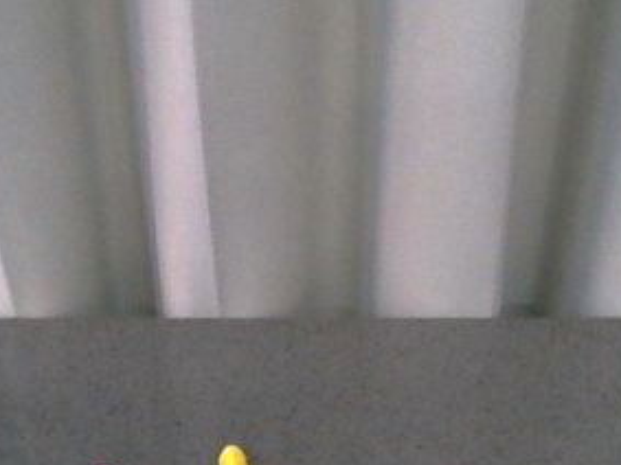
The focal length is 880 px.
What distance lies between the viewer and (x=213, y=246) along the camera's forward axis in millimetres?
624

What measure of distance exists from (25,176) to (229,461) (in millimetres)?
252

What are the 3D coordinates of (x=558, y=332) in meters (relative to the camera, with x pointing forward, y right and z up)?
(0.642, 0.179, -0.073)

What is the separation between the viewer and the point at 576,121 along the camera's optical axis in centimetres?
63.0

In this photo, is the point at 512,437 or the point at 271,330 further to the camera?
the point at 271,330

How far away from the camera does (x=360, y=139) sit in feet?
2.042

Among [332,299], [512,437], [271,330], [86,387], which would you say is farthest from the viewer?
[332,299]

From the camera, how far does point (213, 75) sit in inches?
22.12

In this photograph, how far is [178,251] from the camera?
0.630 meters

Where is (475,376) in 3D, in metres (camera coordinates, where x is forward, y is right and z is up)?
(0.591, 0.110, -0.097)

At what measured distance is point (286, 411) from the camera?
1.816ft

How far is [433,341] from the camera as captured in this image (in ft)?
2.059

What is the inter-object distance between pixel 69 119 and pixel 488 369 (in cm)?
33.6

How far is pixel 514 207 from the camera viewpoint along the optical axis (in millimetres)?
638

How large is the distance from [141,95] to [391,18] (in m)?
0.173

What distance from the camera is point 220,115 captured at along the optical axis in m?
0.577

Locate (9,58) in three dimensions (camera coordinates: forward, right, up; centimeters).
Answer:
(56.0, -19.6, 11.3)

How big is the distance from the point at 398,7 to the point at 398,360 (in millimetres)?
235

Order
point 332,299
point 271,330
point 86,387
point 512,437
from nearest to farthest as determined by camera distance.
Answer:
point 512,437 → point 86,387 → point 271,330 → point 332,299

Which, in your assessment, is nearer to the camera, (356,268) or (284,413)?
(284,413)

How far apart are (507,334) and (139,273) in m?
0.282

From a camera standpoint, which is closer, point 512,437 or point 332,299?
point 512,437

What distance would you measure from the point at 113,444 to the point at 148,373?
0.239 ft
